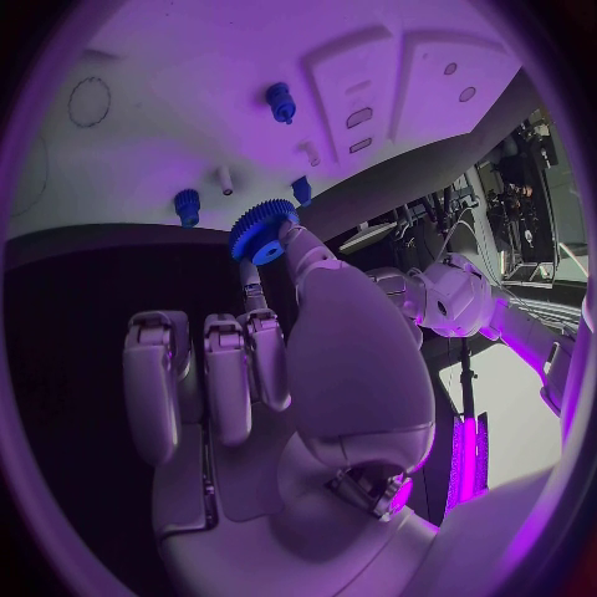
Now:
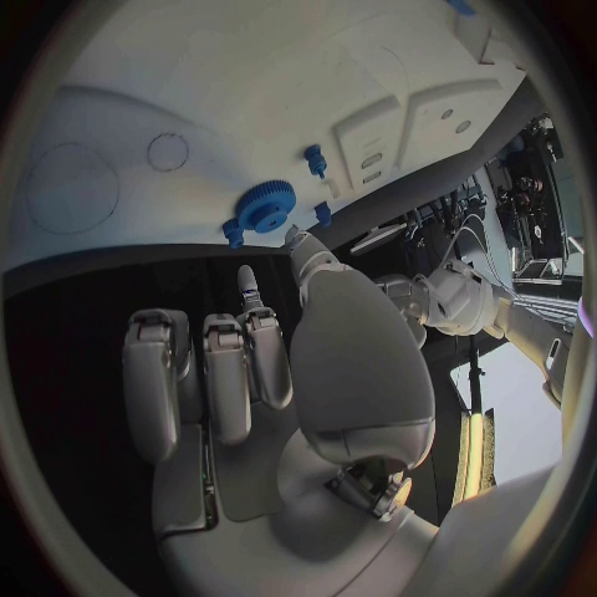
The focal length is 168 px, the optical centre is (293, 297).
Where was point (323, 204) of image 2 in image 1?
[303, 180]
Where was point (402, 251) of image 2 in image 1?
[391, 251]
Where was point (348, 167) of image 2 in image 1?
[329, 123]
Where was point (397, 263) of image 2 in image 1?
[386, 261]
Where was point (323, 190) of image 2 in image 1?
[300, 159]
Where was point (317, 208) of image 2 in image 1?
[295, 184]
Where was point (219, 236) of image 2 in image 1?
[174, 215]
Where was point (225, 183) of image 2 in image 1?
[165, 138]
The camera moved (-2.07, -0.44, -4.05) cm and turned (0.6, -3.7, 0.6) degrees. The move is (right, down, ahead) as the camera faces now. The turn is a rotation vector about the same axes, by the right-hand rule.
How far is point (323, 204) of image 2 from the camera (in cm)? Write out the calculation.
Same point in image 1: (303, 180)
Lens distortion: too large to triangulate
Depth ≈ 21.6 cm
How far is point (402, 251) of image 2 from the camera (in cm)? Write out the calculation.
Same point in image 1: (391, 251)
Lens distortion: too large to triangulate
Depth ≈ 195.1 cm
